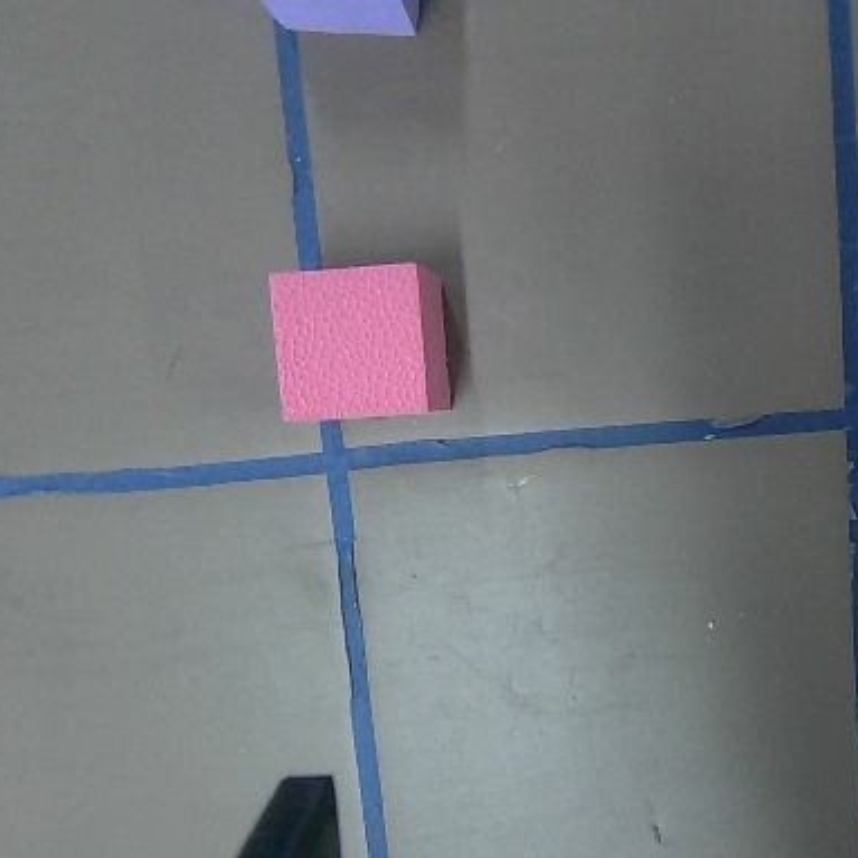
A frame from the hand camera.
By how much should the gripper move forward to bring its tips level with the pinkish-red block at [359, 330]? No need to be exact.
About 0.28 metres
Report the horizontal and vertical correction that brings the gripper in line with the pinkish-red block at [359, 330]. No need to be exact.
Left by 0.11 metres; up by 0.06 metres
